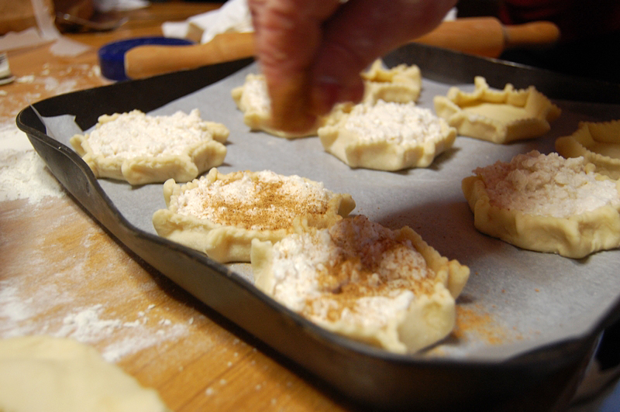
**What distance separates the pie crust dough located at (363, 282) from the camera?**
Depth: 30.0cm.

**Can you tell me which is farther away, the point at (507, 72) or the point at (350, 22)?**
The point at (507, 72), it's more distant.

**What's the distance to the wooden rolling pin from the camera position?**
The camera is 52.5cm from the wooden rolling pin.

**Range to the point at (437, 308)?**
Approximately 28.8cm.

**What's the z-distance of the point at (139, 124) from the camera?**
Looks like 41.2cm.

